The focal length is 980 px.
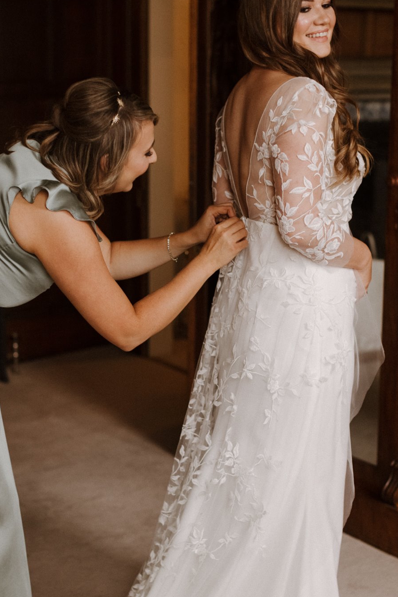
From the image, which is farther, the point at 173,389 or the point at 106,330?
the point at 173,389

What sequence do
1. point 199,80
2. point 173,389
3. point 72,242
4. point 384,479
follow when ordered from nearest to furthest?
1. point 72,242
2. point 384,479
3. point 199,80
4. point 173,389

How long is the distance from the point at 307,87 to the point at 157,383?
296 centimetres

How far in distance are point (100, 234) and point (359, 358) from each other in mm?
745

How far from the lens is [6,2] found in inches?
194

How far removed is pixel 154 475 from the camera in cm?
382

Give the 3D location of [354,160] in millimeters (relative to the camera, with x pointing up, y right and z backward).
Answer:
(316, 358, -2264)

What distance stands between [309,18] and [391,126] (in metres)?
0.84

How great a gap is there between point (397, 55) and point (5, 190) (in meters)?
1.40

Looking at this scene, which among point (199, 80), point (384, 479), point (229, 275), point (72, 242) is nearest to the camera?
point (72, 242)

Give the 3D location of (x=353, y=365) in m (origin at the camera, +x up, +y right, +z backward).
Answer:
(-0.16, 0.38, -2.42)

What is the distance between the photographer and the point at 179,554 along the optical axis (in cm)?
240

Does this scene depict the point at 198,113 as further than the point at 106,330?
Yes

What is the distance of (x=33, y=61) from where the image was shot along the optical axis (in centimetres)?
506

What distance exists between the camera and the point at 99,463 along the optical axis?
12.9 ft

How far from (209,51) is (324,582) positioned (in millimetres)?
2169

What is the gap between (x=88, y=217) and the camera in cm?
209

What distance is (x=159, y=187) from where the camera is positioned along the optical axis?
17.5 feet

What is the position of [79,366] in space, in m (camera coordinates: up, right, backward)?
(-0.36, -0.64, -5.21)

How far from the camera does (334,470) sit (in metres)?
2.37

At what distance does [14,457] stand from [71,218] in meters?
2.15

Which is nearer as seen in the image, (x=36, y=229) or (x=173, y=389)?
(x=36, y=229)

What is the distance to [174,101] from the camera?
5345 mm
